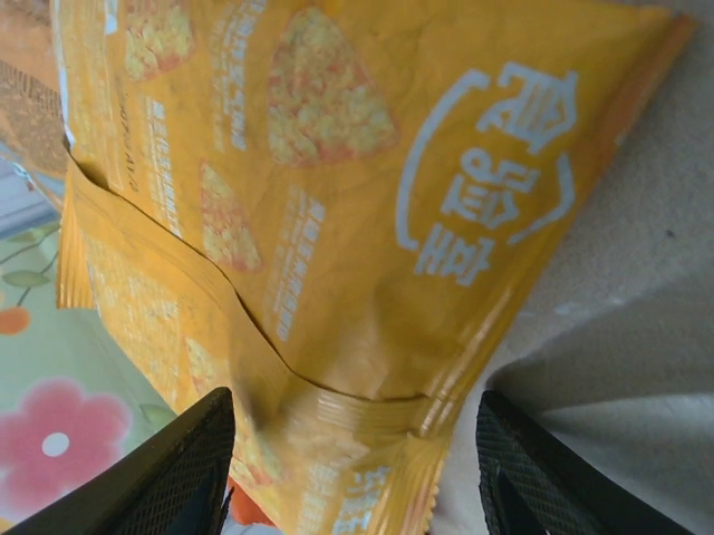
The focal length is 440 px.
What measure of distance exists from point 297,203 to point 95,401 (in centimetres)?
25.1

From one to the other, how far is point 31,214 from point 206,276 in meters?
0.785

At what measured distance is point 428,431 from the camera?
78 mm

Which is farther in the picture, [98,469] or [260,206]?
[98,469]

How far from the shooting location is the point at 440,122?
0.048 meters

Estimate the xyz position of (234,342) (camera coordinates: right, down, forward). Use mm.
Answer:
(-25, 16, 91)

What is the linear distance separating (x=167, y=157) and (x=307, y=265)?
0.119 feet

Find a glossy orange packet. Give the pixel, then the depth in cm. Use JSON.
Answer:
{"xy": [336, 201], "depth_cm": 5.8}

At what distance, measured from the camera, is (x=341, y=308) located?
64 mm

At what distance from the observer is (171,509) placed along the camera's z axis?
2.64 inches

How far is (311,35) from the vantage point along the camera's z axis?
0.171 feet

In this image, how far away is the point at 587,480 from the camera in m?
0.063

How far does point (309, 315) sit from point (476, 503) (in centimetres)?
8.9

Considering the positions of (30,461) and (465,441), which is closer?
(465,441)

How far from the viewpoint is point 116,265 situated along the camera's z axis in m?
0.118

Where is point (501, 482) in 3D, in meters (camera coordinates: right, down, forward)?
(0.028, 0.041, 0.082)

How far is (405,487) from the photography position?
0.299 ft

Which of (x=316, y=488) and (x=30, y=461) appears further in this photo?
(x=30, y=461)
